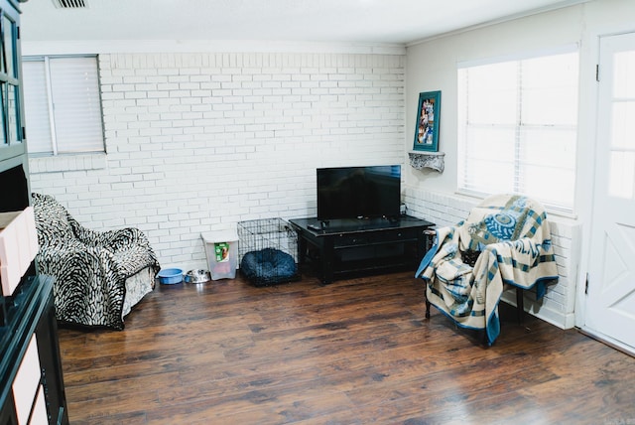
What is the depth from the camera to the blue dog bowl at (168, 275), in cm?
541.4
